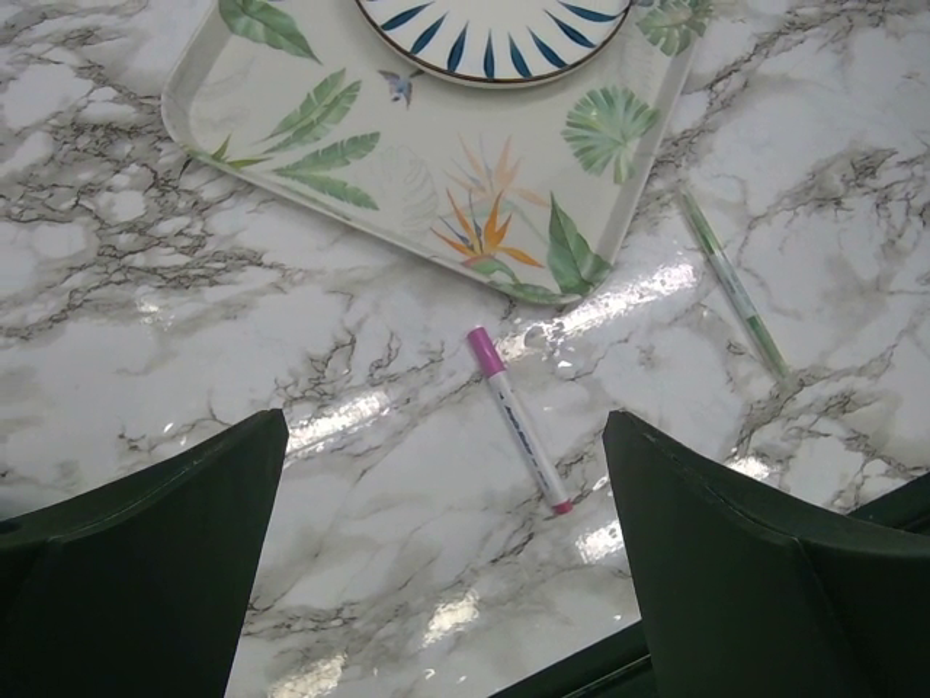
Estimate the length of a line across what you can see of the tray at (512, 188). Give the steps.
Real size ~ 30.1 cm
Opposite edges: (188, 151), (654, 151)
Size in pixels = 654 - 188 = 466 px
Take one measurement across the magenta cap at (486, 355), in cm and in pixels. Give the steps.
Real size ~ 3.0 cm
Opposite edges: (474, 330), (495, 373)
Size in pixels = sqrt((495 - 474)**2 + (373 - 330)**2) = 48 px
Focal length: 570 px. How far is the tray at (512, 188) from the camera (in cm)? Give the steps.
Depth = focal length * real size / size in pixels = 570 * 30.1 / 466 = 36.8 cm
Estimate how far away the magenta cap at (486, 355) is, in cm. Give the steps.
Depth = focal length * real size / size in pixels = 570 * 3.0 / 48 = 35.6 cm
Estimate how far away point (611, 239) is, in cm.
36.9
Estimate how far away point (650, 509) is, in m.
0.116
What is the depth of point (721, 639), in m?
0.084
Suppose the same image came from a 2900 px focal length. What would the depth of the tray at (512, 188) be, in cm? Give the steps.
Depth = focal length * real size / size in pixels = 2900 * 30.1 / 466 = 187.3 cm
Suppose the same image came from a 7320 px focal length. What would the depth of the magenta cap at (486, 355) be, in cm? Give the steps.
Depth = focal length * real size / size in pixels = 7320 * 3.0 / 48 = 457.5 cm
